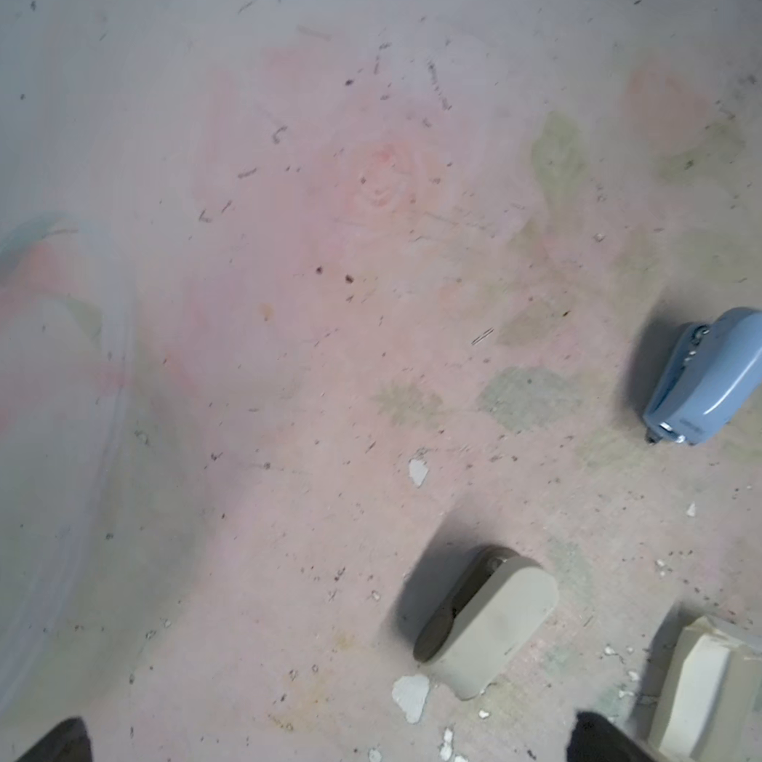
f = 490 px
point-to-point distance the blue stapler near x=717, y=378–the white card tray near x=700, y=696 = 0.141 meters.
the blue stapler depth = 0.214 meters.
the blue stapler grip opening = 0.041 meters.
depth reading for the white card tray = 0.235 meters.
